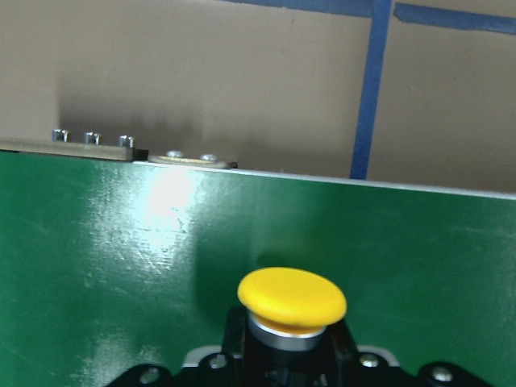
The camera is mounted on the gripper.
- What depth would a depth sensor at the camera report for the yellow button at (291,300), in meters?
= 0.135
